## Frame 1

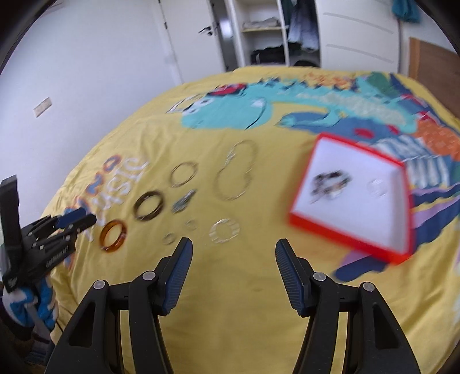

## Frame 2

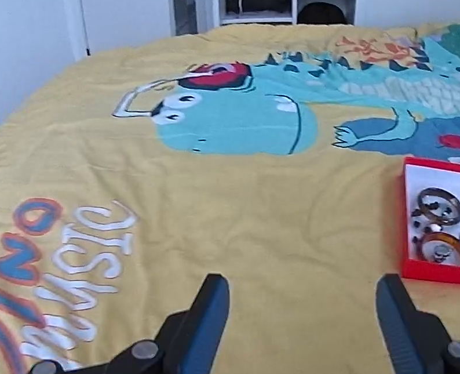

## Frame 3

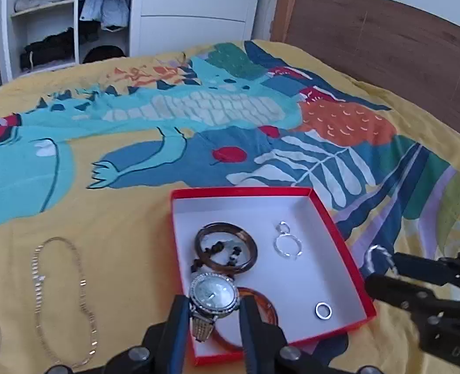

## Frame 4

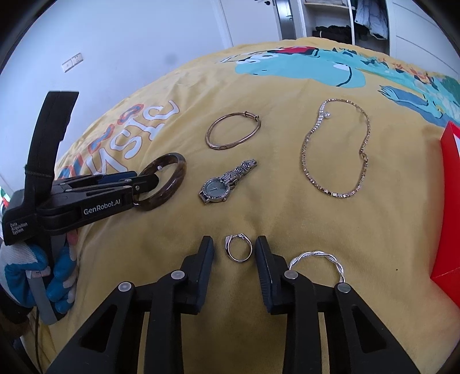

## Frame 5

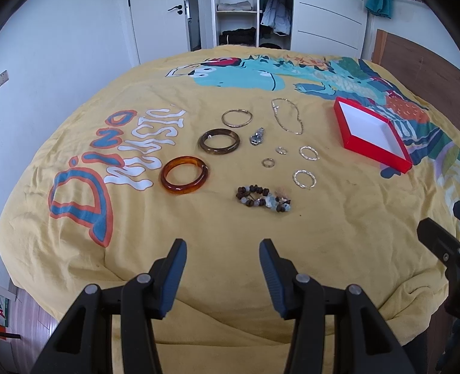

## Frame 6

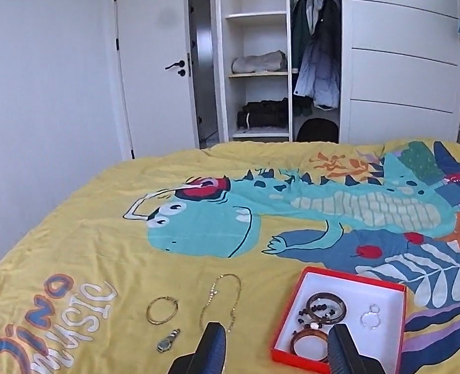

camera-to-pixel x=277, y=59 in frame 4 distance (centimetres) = 36
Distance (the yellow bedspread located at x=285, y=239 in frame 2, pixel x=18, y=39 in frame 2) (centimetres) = 205
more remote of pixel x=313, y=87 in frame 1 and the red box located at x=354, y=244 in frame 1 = pixel x=313, y=87 in frame 1
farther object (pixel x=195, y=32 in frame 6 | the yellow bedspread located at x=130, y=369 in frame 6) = pixel x=195, y=32 in frame 6
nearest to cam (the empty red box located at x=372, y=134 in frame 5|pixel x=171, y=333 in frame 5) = pixel x=171, y=333 in frame 5
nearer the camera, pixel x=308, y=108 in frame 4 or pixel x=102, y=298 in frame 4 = pixel x=102, y=298 in frame 4
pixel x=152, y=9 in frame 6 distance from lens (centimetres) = 194
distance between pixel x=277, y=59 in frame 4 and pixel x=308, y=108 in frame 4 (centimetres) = 32
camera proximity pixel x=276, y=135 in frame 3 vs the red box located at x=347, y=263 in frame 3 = red box located at x=347, y=263 in frame 3
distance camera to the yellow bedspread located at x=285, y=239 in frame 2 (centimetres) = 46
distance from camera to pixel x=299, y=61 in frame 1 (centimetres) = 136
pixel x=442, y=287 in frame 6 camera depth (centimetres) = 48
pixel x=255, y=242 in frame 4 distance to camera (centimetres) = 11
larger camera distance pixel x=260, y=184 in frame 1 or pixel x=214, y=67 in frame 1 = pixel x=214, y=67 in frame 1
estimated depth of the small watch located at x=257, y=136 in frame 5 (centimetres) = 36
